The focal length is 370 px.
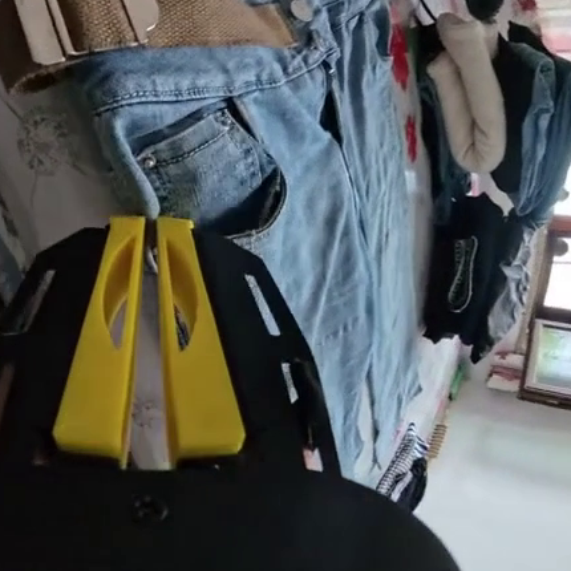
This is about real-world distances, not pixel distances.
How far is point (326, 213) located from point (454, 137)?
602 mm

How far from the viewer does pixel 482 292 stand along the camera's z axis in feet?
2.98

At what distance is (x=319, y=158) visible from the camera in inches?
13.18

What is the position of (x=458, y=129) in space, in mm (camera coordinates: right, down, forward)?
(403, -314, 765)

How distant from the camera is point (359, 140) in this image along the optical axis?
46.7 cm

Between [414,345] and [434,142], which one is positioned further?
[414,345]

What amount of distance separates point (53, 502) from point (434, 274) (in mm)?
1061

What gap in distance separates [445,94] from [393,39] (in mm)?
191

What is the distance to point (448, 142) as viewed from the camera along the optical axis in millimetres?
807

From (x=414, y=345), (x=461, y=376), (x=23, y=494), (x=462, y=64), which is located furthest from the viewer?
(x=461, y=376)

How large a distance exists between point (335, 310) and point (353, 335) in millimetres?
73

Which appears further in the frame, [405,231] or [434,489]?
[434,489]

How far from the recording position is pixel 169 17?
140 mm

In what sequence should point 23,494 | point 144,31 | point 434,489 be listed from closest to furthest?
point 23,494 < point 144,31 < point 434,489

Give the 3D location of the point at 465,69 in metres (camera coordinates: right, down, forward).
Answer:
(0.392, -0.394, 0.652)

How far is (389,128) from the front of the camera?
0.59 m

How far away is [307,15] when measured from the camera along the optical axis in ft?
0.85

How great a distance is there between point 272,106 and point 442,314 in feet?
2.86

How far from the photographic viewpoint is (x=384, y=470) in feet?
4.04

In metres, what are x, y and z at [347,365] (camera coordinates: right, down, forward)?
(0.082, 0.102, 0.490)

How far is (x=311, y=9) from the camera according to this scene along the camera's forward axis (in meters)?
0.26

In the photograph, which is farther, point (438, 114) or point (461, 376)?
point (461, 376)

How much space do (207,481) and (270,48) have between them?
25.6 centimetres
